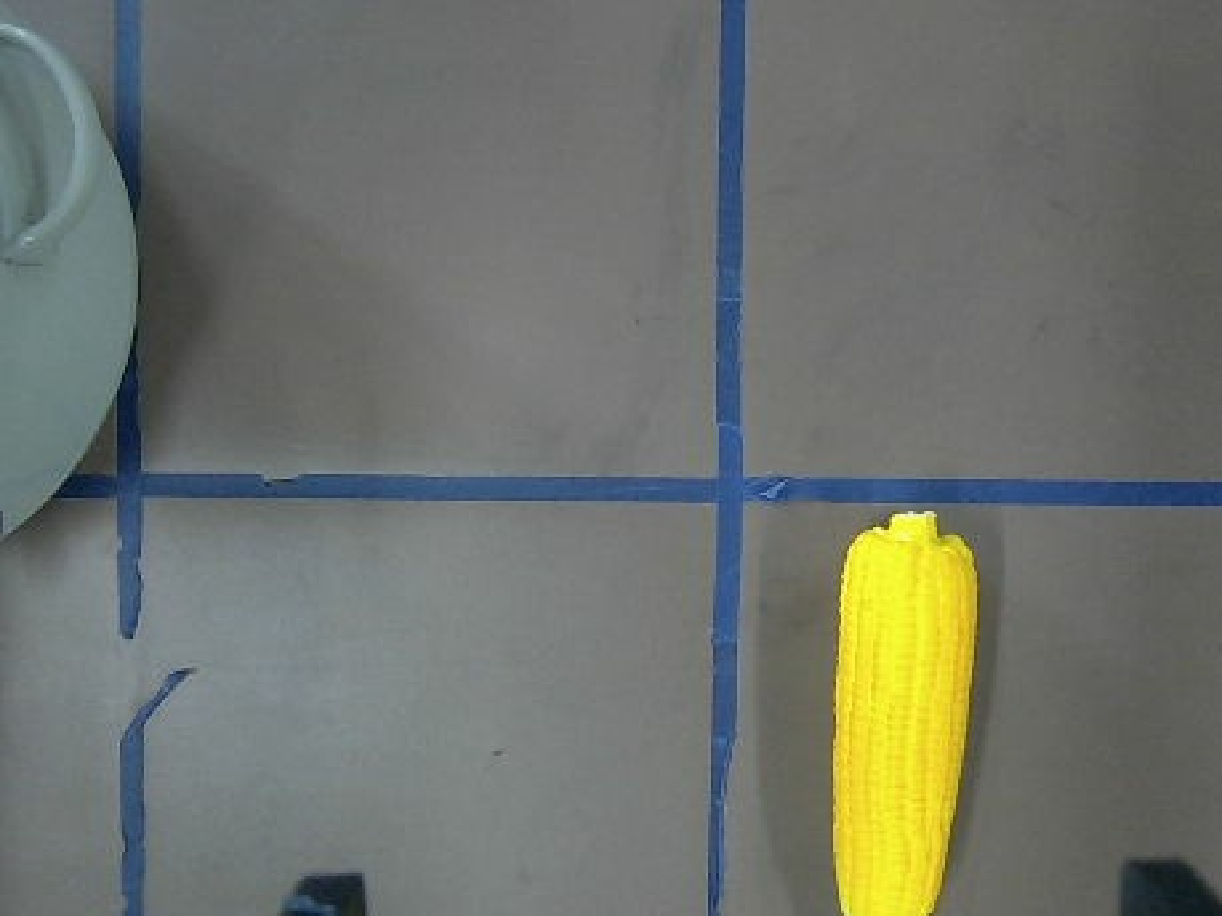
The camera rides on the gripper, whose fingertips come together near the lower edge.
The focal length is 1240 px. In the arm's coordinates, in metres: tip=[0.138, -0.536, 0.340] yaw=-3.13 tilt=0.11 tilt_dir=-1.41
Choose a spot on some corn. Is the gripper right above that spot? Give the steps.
Corn: at (909, 587)
Where the gripper would land: (697, 602)
Error right in the picture: about 0.077 m
Error up in the picture: about 0.009 m
Picture right, in the arm's axes = (cos(yaw), sin(yaw)) = (cos(-3.13), sin(-3.13)) = (-1.000, -0.012)
Picture up, in the arm's axes = (-sin(yaw), cos(yaw)) = (0.012, -1.000)
Move = error right * picture right + error up * picture up = 0.077 * (-1.000, -0.012) + 0.009 * (0.012, -1.000) = (-0.077, -0.010) m
Goal = tip + move = (0.138, -0.536) + (-0.077, -0.010) = (0.061, -0.546) m
Length of the move = sqrt((-0.077)^2 + (-0.010)^2) = 0.078 m
Lined up (within 0.02 m)? 0.078 >= 0.02, so no
